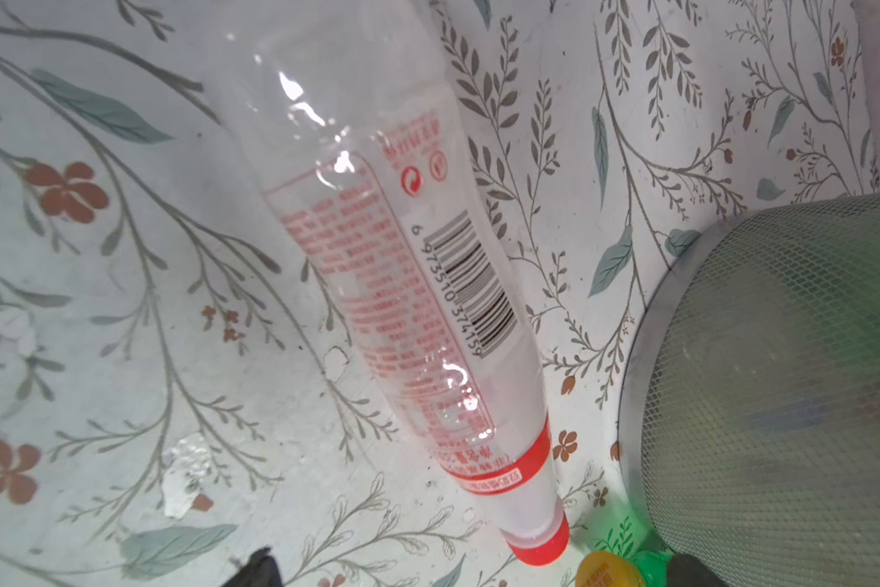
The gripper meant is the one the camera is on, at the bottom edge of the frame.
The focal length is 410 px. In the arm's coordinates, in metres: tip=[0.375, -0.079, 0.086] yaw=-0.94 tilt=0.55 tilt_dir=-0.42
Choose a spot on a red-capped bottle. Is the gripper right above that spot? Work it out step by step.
Red-capped bottle: at (422, 288)
Where the gripper would land: (391, 440)
Error right in the picture ≈ -0.005 m (measured in the arm's xy plane; from this camera angle, the point appears right of the landing spot)
Error up in the picture ≈ 0.062 m
Picture right, in the arm's axes = (cos(yaw), sin(yaw)) = (cos(-0.94), sin(-0.94)) = (0.590, -0.808)
Picture up, in the arm's axes = (-sin(yaw), cos(yaw)) = (0.808, 0.590)
Move = error right × picture right + error up × picture up = -0.005 × (0.590, -0.808) + 0.062 × (0.808, 0.590) = (0.047, 0.041) m
Target = tip + move = (0.375, -0.079) + (0.047, 0.041) = (0.422, -0.038) m
Distance to move = √(0.047² + 0.041²) = 0.062 m
Lined up (within 0.02 m)? 0.062 ≥ 0.02, so no
